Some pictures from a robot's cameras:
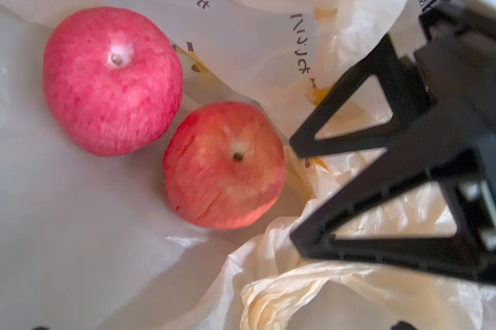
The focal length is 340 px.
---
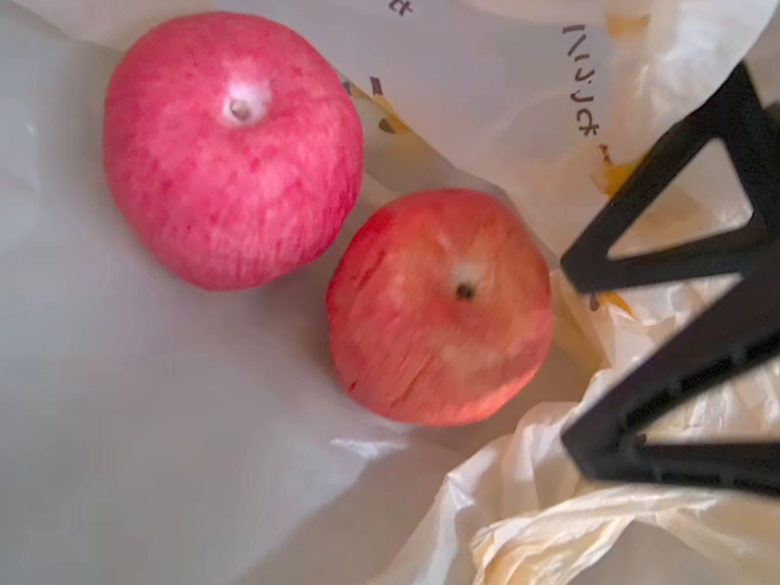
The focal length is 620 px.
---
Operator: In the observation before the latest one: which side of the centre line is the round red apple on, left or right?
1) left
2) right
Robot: 1)
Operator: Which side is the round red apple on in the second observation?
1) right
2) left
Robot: 2)
